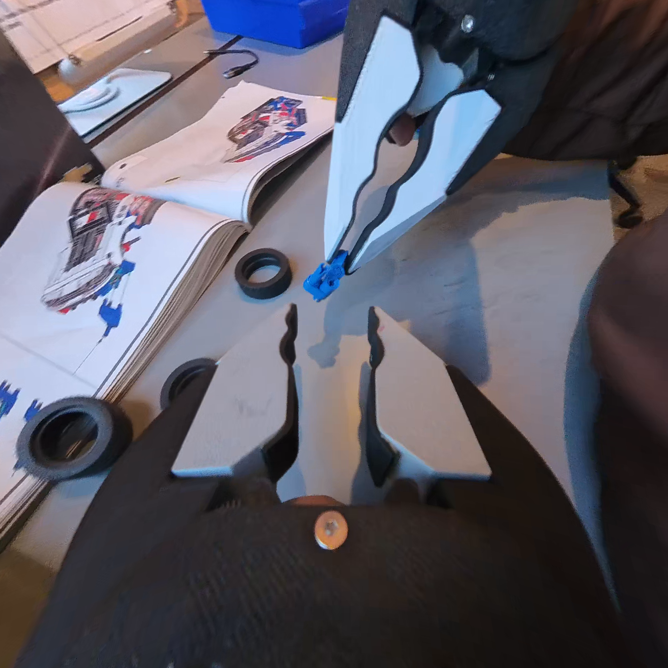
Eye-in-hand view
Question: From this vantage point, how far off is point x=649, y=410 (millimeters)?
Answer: 128 mm

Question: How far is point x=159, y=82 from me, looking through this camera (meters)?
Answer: 0.452 m

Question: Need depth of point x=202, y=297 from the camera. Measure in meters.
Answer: 0.224 m

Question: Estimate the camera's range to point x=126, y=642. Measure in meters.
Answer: 0.038 m

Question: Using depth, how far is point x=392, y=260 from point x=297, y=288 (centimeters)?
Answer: 7.9 cm

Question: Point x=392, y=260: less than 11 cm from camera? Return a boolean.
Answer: false

